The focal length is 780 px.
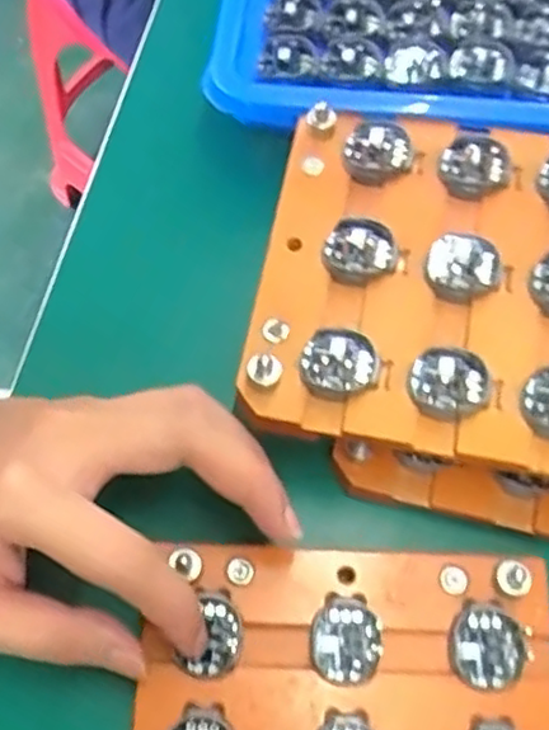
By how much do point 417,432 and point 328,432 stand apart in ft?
0.102

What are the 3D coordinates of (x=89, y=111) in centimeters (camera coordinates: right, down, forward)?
(-36.3, -49.5, 153.6)

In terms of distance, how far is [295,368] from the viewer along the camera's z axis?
0.283 m

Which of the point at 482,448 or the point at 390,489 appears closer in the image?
the point at 482,448

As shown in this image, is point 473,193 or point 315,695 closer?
point 315,695

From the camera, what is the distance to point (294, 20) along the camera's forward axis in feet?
1.247

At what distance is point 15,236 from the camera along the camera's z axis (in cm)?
140.4

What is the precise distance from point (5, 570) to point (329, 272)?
16.2 cm

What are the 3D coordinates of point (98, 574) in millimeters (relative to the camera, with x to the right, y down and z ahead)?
(-56, 67, 247)

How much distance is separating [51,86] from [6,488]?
1.059 meters

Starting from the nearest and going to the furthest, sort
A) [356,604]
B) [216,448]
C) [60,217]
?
[216,448] → [356,604] → [60,217]

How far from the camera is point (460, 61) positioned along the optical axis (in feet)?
1.209

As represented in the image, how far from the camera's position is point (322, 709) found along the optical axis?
27.0 cm

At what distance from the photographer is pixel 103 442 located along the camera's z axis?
0.836 feet

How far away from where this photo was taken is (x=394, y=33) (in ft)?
1.249

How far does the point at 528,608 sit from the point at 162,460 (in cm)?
14.4

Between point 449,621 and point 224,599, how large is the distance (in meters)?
0.082

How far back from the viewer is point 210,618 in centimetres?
28.1

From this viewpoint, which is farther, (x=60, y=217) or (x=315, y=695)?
(x=60, y=217)

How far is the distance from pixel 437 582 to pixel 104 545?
0.410 ft

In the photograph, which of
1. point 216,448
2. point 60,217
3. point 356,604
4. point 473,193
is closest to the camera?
point 216,448

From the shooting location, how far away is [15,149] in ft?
4.738

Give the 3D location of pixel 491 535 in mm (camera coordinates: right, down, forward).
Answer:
(84, 67, 307)
